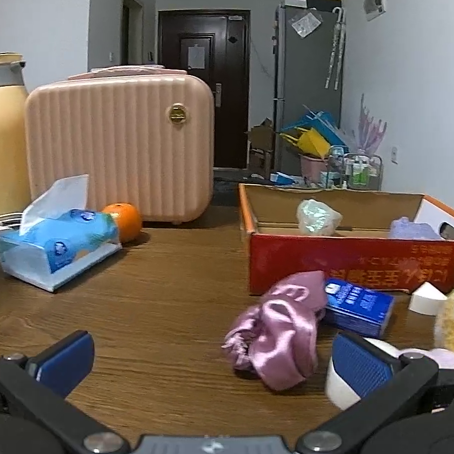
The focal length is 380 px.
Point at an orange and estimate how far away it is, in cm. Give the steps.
Pixel: (125, 215)
Opposite edges: (115, 204), (136, 237)
Size in pixels = √((136 - 115)² + (237 - 204)²) = 39 px
True size ≈ 5.6 cm
Depth = focal length · true size / size in pixels = 380 · 5.6 / 39 = 54.6 cm
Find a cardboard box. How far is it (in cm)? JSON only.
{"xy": [362, 256], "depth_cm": 37.6}
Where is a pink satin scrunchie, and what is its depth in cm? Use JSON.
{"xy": [273, 340], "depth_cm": 26.4}
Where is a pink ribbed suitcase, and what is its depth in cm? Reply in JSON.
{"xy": [134, 127], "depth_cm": 53.2}
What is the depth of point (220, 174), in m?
4.660
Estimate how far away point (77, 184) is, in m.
0.456
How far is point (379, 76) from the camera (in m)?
1.997
